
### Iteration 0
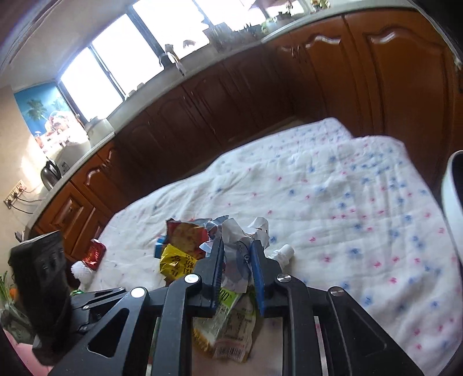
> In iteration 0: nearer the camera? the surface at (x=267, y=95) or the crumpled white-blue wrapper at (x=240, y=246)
Closer: the crumpled white-blue wrapper at (x=240, y=246)
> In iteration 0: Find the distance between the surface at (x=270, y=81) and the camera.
Looks like 1167 mm.

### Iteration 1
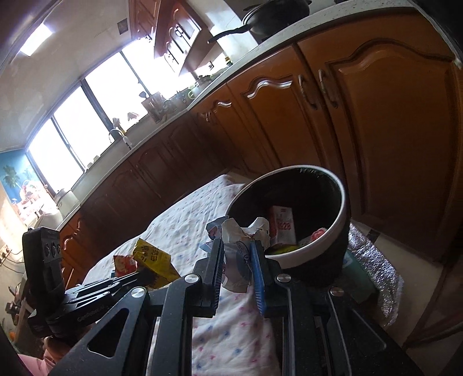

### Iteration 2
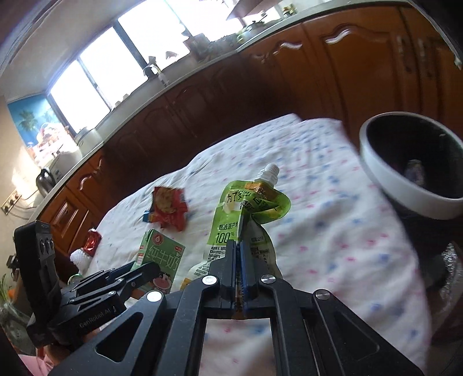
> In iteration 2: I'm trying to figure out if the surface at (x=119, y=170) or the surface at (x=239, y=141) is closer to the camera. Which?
The surface at (x=239, y=141) is nearer the lens.
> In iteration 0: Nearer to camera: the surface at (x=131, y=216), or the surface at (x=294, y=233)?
The closer one is the surface at (x=294, y=233).
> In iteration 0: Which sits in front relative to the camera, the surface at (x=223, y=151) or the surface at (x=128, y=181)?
The surface at (x=128, y=181), by the look of it.
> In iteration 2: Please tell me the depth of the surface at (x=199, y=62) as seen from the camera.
Its depth is about 1376 mm.
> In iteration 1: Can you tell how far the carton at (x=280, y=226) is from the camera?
It's 339 mm away.
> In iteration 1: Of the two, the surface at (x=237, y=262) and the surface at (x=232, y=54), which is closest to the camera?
The surface at (x=237, y=262), by the look of it.
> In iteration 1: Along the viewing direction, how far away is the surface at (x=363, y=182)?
About 468 mm from the camera.
